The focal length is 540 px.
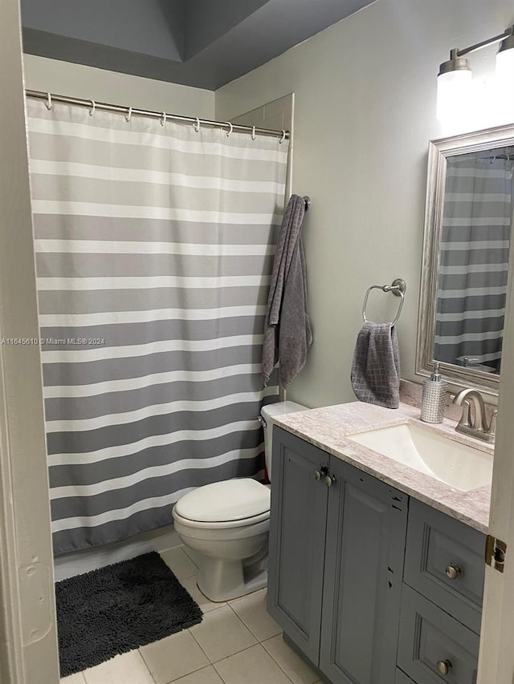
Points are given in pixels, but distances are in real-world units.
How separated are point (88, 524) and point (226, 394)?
2.71ft

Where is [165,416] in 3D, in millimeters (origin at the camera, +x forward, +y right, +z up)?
(2447, -413, -339)

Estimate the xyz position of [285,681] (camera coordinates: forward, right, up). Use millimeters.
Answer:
(1835, 97, -1158)

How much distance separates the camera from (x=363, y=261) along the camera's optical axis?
2160 millimetres

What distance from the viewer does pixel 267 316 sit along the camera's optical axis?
2.52m

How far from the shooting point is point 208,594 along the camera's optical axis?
224 cm

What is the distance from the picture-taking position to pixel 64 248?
82.8 inches

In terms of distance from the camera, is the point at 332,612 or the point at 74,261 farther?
the point at 74,261

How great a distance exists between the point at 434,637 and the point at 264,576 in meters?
1.16

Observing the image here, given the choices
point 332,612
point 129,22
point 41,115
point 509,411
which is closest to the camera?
point 509,411

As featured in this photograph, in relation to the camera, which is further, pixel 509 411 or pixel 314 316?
pixel 314 316

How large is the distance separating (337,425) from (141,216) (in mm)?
1187

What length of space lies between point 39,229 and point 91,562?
4.79ft

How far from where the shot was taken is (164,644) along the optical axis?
78.7 inches

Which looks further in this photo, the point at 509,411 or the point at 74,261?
the point at 74,261

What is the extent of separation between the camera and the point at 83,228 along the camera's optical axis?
2.13 meters

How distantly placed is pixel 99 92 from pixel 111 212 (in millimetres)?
870

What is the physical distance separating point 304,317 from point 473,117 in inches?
41.3

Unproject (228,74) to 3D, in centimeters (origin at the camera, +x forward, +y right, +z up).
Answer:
(271, -14, 135)

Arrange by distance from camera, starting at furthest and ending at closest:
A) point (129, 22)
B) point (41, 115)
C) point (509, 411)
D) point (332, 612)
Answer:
point (129, 22) → point (41, 115) → point (332, 612) → point (509, 411)

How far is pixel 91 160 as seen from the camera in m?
2.11

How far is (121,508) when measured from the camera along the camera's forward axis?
2.39 metres

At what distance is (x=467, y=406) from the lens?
1.70 meters
